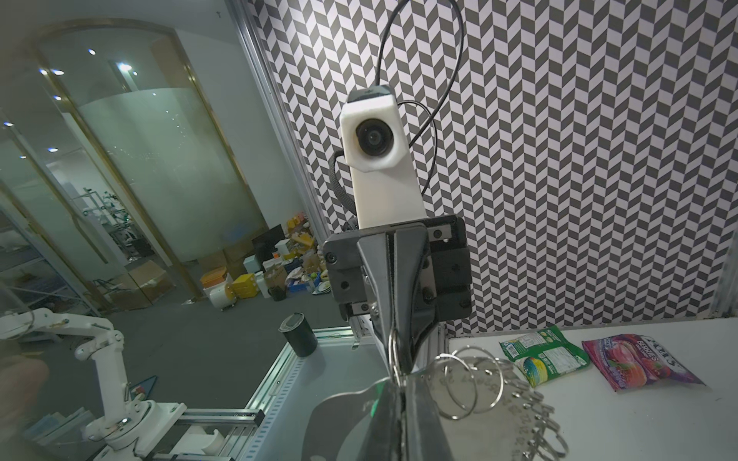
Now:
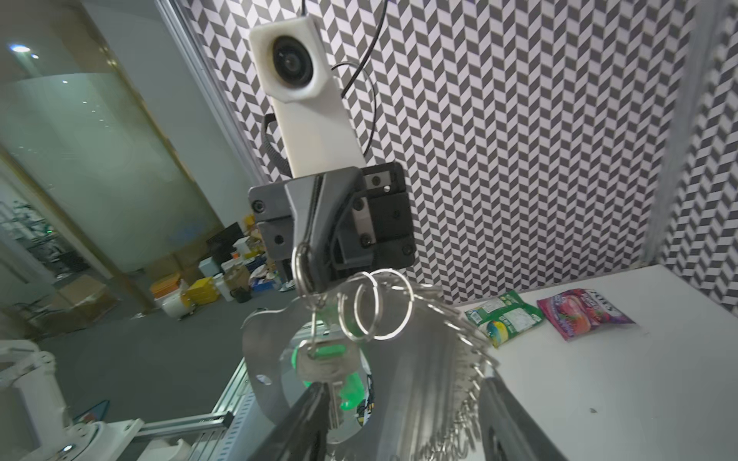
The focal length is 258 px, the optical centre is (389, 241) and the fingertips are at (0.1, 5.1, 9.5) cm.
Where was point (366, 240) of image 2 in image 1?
[428, 295]
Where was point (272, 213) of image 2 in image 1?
[342, 264]
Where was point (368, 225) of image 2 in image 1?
[430, 280]
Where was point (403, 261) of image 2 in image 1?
[460, 314]
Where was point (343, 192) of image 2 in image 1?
[416, 261]
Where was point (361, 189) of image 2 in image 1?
[427, 248]
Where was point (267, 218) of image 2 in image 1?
[337, 268]
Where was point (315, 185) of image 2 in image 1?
[388, 249]
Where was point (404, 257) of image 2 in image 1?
[462, 311]
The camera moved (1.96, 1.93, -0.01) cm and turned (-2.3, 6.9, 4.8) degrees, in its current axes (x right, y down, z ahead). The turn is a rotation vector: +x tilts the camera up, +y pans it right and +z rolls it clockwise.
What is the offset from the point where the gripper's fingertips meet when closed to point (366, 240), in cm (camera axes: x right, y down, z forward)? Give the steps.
Match in image 1: (428, 295)
Lens distortion: small, but non-square pixels can throw off triangulation
Depth ≈ 16.4 cm
Right of the camera = (x − centre x) × depth / focal length = (366 − 389) × 16.4 / 258 = -1.5 cm
Down from the camera = (y − centre y) × depth / focal length = (240 − 241) × 16.4 / 258 = -0.1 cm
Offset = (right, down, depth) − fingertips = (-1.5, -0.1, 16.4) − (0.1, 5.1, 9.5) = (-1.6, -5.2, 6.9) cm
Would closing now pinch that exact spot? no
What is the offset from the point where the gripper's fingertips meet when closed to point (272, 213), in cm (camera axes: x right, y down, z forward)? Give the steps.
Match in image 1: (342, 264)
Lens distortion: small, but non-square pixels can throw off triangulation
Depth ≈ 16.0 cm
Right of the camera = (x − centre x) × depth / focal length = (272 − 389) × 16.0 / 258 = -7.3 cm
Down from the camera = (y − centre y) × depth / focal length = (213 − 241) × 16.0 / 258 = -1.7 cm
Offset = (right, down, depth) − fingertips = (-7.3, -1.7, 16.0) − (0.1, 5.1, 9.5) = (-7.4, -6.8, 6.5) cm
Would closing now pinch that exact spot? no
